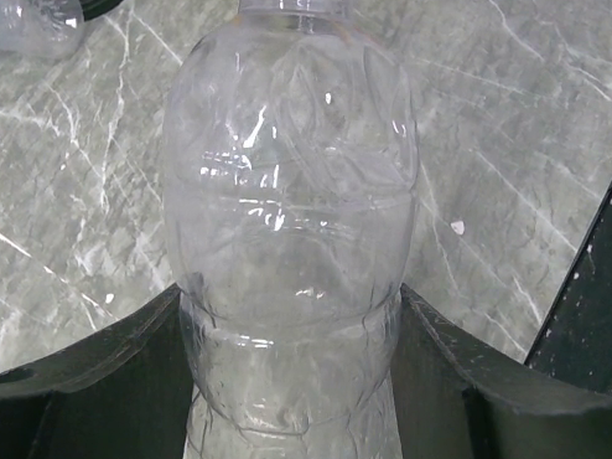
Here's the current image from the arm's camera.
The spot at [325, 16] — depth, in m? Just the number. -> 0.097
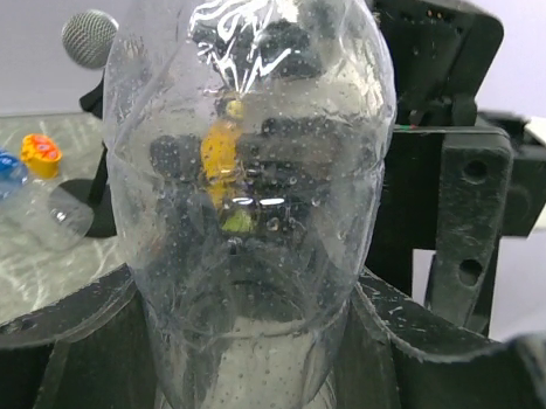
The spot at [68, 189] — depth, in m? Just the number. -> 0.615
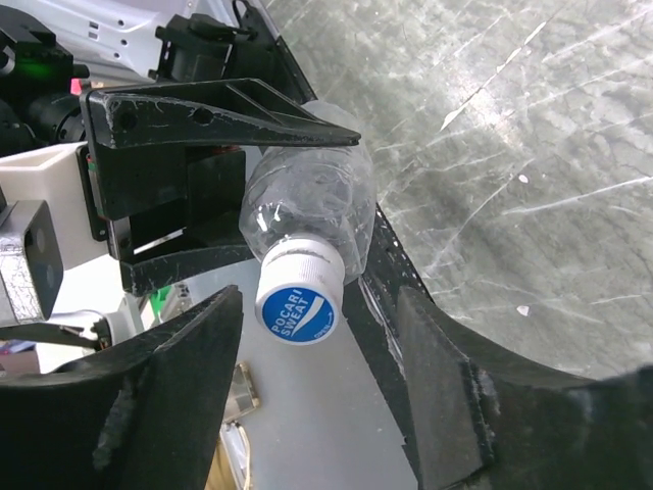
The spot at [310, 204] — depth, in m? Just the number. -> 0.169
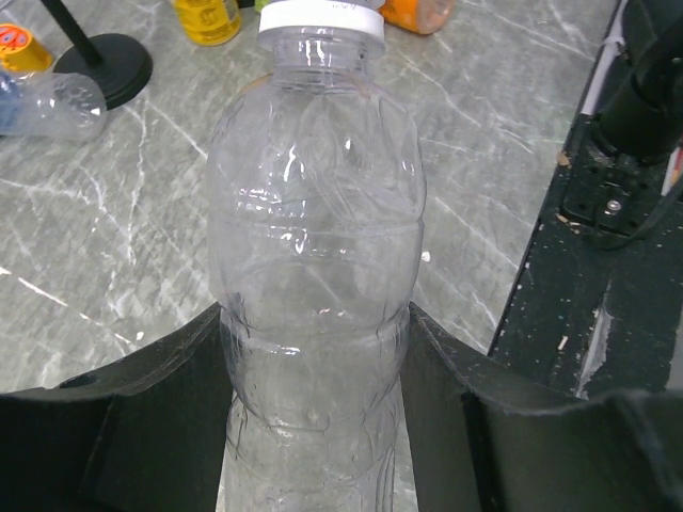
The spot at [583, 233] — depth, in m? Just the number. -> 0.342
